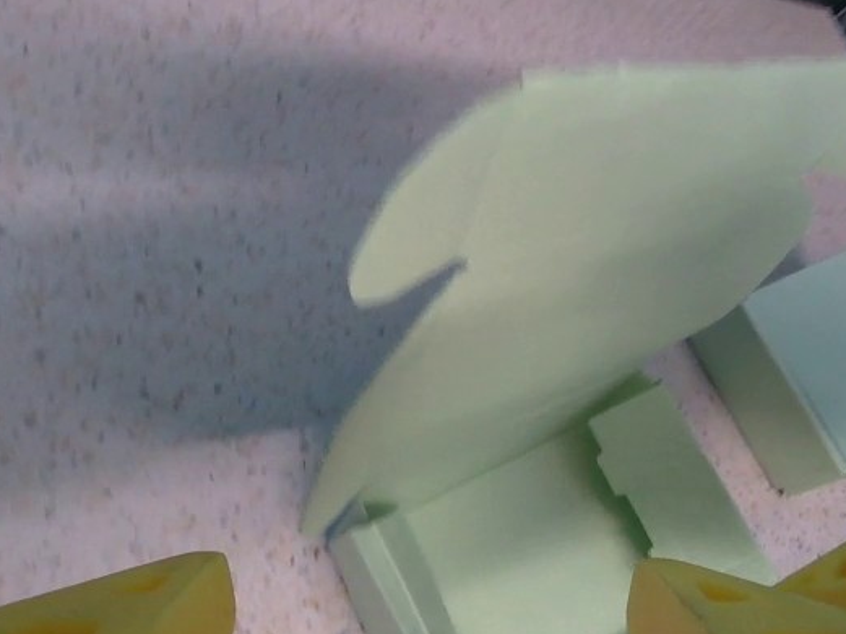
Input: Would you say the end effector should go up or down, in its camera view, to point directly at the lid at (616, 277)?
Output: up
Input: Which way is the lid at (616, 277) from the fingertips, left or right, and how far, in centimeters?
Output: 5.0 centimetres to the right
Input: Tell me the distance from the viewpoint to the lid at (616, 277). (Unit: centimeters)
Output: 17.4 centimetres
